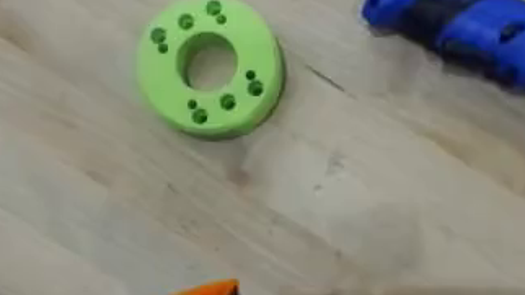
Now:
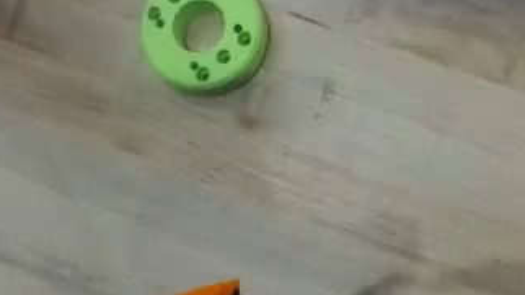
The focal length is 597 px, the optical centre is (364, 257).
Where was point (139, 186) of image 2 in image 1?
[100, 223]
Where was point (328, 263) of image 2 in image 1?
out of view
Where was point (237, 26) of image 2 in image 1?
[250, 73]
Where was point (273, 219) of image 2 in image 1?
[246, 290]
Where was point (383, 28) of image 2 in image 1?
[408, 109]
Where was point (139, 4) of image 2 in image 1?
[143, 19]
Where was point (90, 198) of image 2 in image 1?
[40, 224]
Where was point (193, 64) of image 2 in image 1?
[191, 102]
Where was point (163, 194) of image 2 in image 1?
[127, 238]
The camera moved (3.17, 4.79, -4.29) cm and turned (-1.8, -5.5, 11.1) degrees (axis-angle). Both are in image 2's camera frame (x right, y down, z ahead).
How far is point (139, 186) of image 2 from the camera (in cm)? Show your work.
In image 1: (100, 223)
Lens distortion: small
With the camera's turn undone = (100, 223) rotated by (1.8, 5.5, -11.1) degrees = (162, 250)
Parallax in y = 250 - 186 = 64 px
Pixels from centre = 250 - 257 = -7 px
Depth = (focal length * move down - pixels from centre * move ahead) / parallax = (597 * 4.79 - (-7) * (-4.29)) / 64 = (2859.63 - 30.03) / 64 = 2829.6 / 64 = 44.2 cm
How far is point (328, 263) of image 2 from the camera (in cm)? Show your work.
In image 1: out of view, so can't triangulate
Depth by eye ~ 42.5 cm
